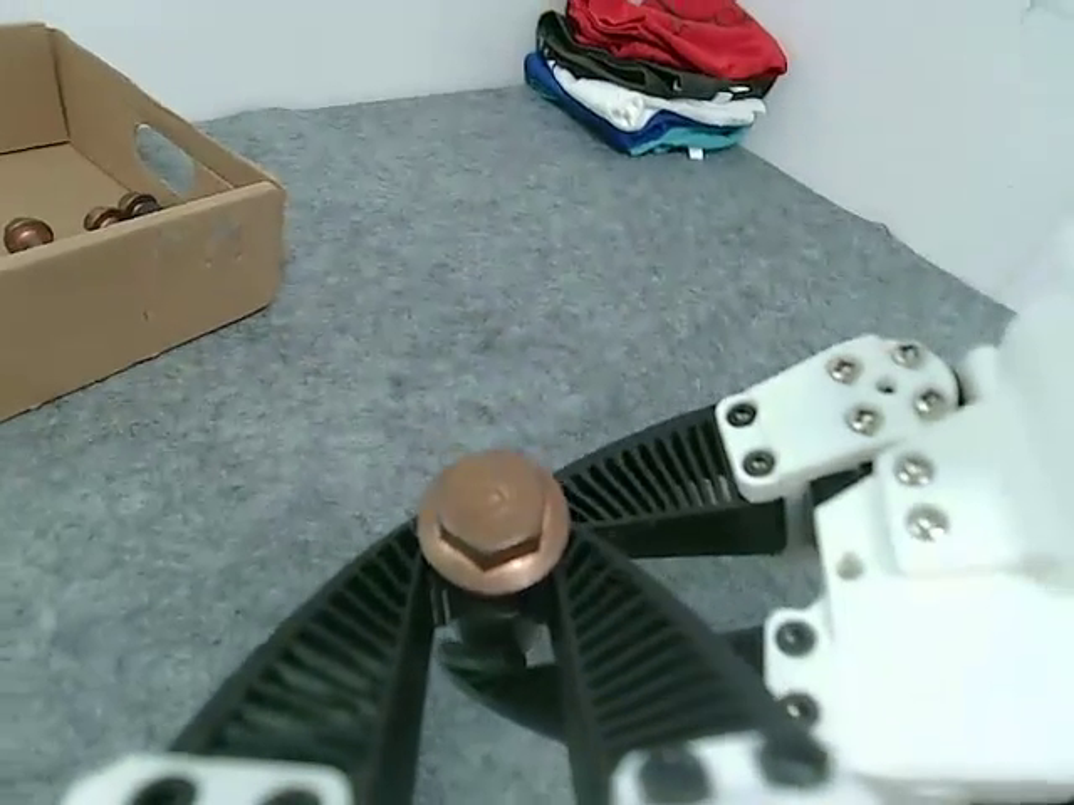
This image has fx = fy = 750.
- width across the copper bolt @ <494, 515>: 0.021m
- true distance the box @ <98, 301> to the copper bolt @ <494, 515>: 0.258m
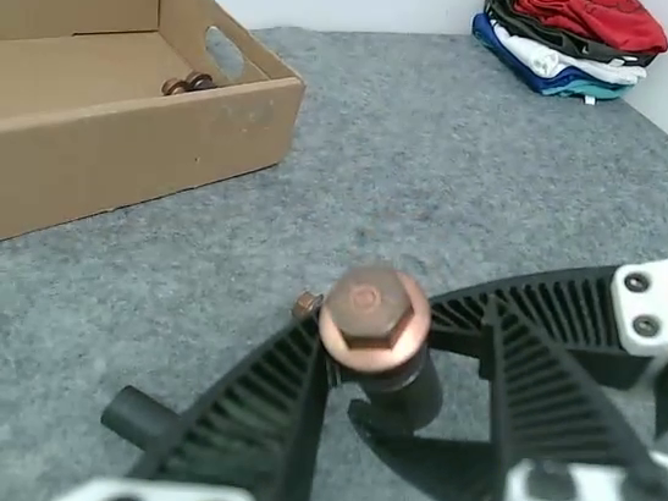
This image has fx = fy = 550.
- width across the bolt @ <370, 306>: 0.015m
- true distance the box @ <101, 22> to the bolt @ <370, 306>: 0.423m
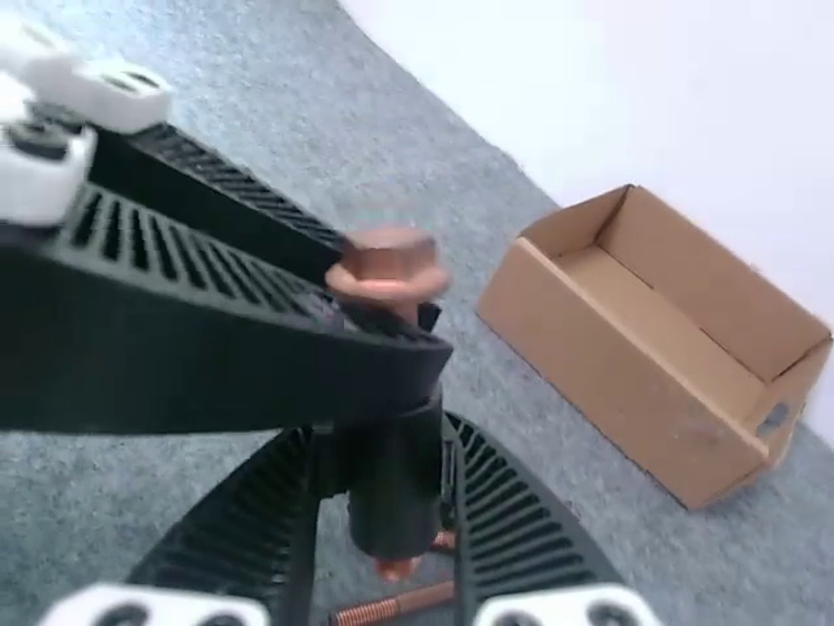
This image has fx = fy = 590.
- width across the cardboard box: 0.196m
